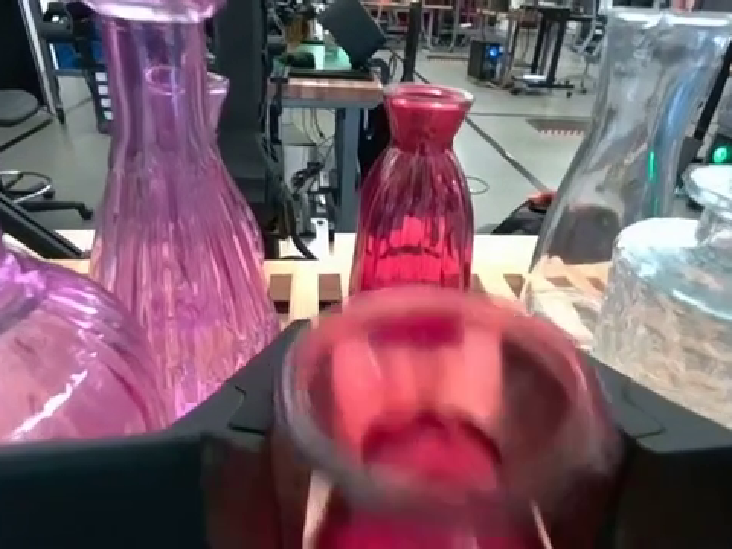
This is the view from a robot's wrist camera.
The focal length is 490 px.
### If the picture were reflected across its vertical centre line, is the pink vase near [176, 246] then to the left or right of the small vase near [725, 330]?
right

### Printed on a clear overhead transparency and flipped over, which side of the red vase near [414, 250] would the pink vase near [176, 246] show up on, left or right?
right

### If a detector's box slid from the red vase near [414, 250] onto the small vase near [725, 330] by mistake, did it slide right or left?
right

